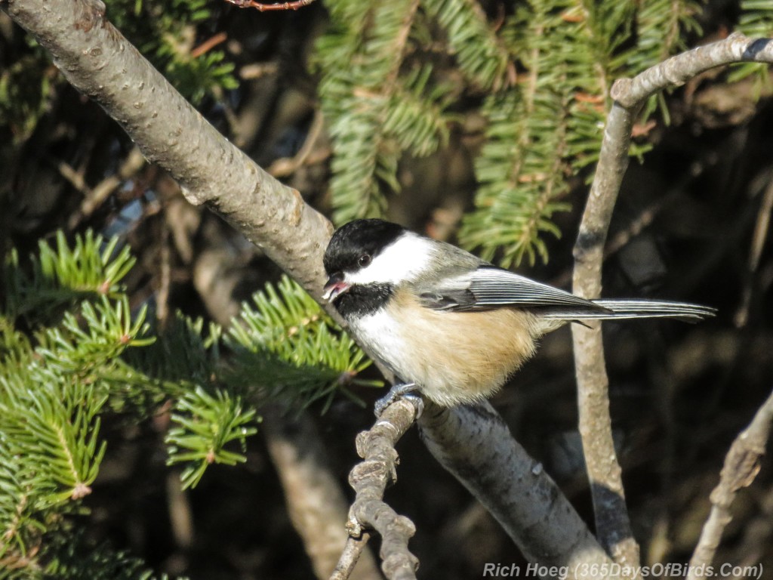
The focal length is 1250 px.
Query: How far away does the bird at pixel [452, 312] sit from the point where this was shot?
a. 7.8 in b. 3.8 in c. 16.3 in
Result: c. 16.3 in
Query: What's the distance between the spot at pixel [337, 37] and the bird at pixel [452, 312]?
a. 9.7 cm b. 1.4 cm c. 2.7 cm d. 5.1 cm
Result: a. 9.7 cm
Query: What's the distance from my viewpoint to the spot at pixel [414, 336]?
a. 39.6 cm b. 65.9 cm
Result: a. 39.6 cm
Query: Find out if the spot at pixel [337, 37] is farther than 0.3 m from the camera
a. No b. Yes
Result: b. Yes
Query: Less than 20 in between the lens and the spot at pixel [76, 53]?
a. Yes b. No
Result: a. Yes
